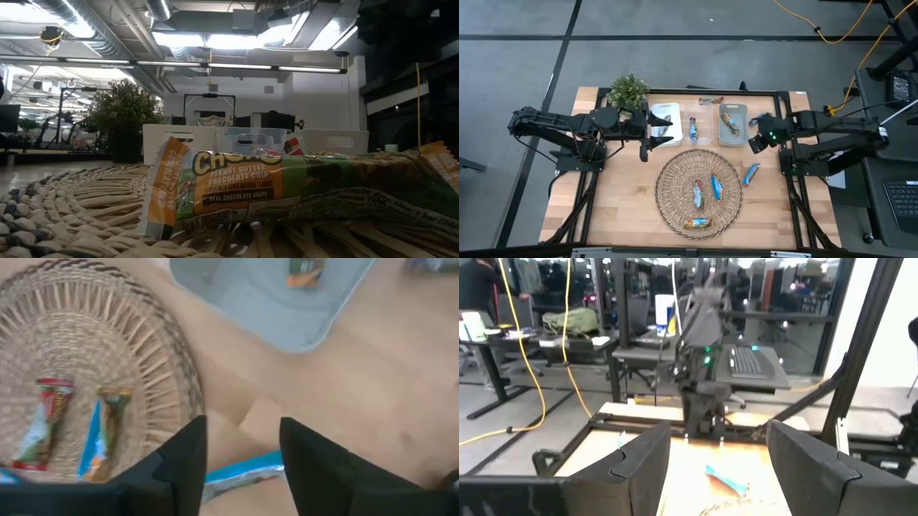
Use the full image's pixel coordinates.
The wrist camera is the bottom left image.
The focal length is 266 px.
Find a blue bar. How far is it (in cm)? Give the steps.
Pixel: (241, 474)
Edges: (236, 463), (243, 485)
Span in the image = √((243 - 236)² + (485 - 463)²) = 23 px
Actual span ≈ 2.3 cm
Distance from the camera = focal length × actual span / span in the image = 266 × 2.3 / 23 = 26.6 cm
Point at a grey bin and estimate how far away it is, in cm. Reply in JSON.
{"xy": [271, 300], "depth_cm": 26.1}
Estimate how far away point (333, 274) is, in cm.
24.3
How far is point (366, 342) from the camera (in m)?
0.241
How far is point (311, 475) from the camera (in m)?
0.075
